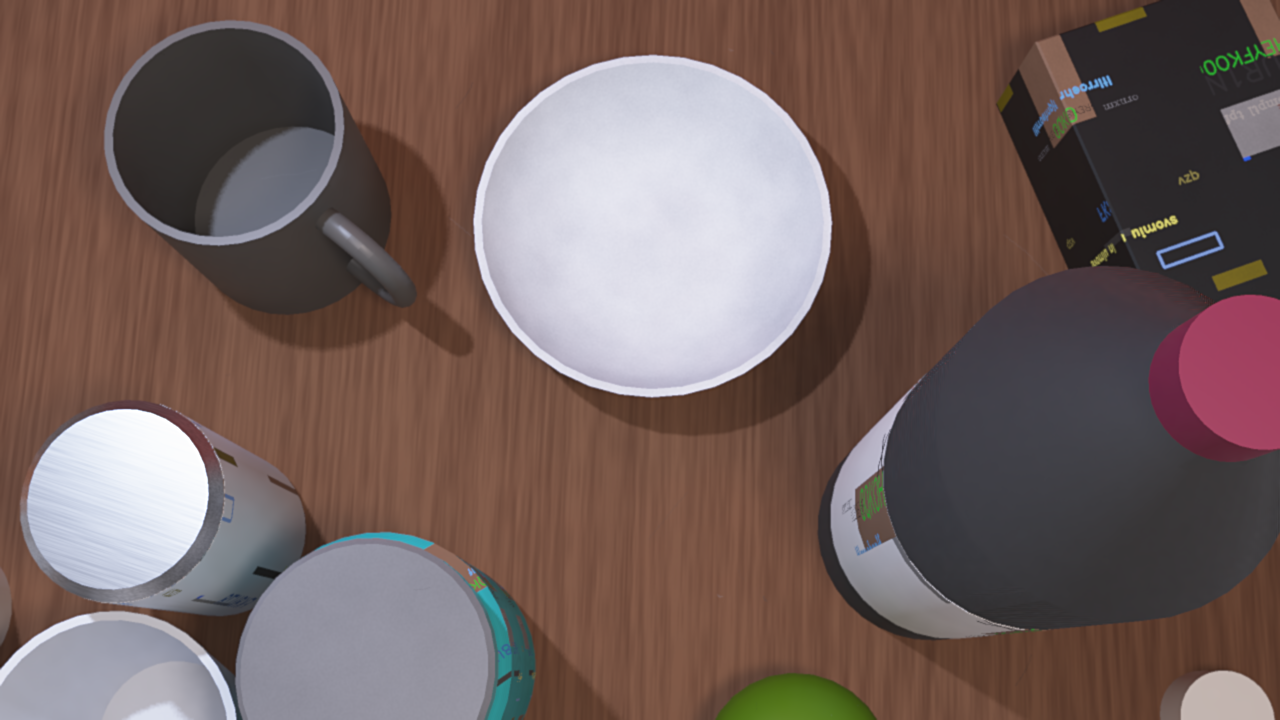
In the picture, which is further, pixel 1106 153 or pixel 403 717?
pixel 1106 153

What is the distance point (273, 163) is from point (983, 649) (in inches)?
14.15

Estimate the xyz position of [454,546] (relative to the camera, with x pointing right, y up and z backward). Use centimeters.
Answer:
(-7.6, -7.6, -56.4)

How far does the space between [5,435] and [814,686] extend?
13.59 inches

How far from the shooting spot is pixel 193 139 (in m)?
0.57

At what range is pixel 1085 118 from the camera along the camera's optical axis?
538mm

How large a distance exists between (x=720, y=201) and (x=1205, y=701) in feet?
0.91

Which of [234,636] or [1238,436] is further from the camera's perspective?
[234,636]

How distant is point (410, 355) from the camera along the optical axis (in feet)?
1.91

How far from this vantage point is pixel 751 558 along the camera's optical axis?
1.847 ft

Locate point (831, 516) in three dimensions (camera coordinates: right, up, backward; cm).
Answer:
(7.3, -5.9, -52.5)

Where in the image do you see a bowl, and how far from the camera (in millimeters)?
(652, 226), 589 millimeters

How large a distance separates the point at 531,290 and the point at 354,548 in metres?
0.17

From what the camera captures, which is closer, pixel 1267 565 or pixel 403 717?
pixel 403 717

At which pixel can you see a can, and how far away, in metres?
[158,512], 0.445 metres

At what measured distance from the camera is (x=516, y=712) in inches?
19.47

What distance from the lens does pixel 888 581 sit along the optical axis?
0.46 meters

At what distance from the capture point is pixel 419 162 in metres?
0.60

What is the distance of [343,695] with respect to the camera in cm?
42.3
